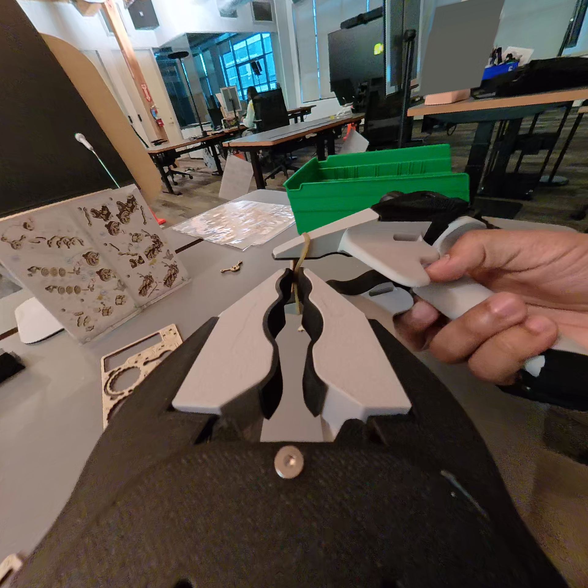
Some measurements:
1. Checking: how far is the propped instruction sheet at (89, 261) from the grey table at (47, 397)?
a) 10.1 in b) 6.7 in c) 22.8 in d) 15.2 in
b
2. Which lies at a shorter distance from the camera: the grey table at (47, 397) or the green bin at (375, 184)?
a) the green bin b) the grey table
b
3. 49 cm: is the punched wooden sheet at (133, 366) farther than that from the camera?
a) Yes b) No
b
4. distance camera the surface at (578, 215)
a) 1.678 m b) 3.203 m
a
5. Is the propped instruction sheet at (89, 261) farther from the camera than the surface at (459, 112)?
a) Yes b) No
b
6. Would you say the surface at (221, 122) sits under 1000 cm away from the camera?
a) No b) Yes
b
